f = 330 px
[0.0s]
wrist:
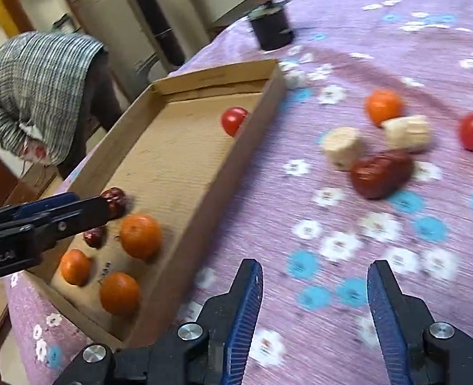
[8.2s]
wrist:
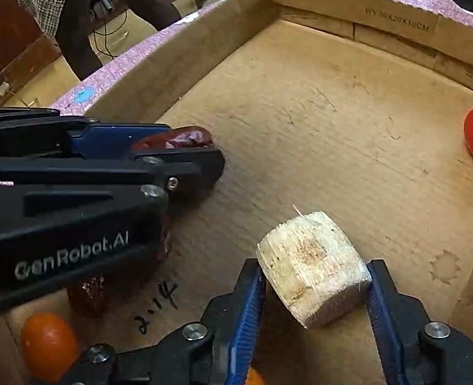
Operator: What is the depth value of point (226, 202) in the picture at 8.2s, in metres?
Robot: Maybe 0.16 m.
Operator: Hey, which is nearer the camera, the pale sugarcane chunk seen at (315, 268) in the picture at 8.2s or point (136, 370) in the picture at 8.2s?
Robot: Point (136, 370) in the picture at 8.2s is closest.
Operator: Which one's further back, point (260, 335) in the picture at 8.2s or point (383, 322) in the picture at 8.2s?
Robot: My answer is point (260, 335) in the picture at 8.2s.
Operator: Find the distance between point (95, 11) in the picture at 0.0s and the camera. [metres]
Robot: I'd estimate 1.79 m.
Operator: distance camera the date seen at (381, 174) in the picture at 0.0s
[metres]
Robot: That's 0.20 m.
